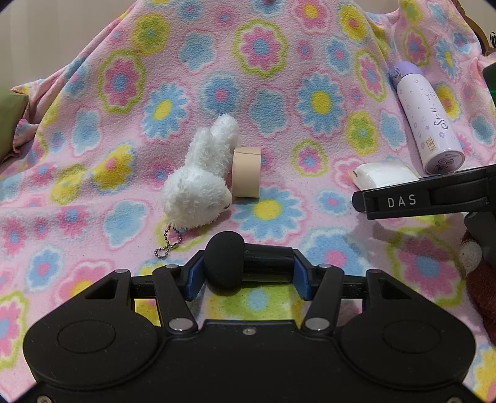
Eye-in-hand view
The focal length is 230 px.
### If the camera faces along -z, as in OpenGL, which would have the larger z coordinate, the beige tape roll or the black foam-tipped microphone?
the black foam-tipped microphone

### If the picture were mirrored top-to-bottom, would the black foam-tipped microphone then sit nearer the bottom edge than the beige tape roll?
no

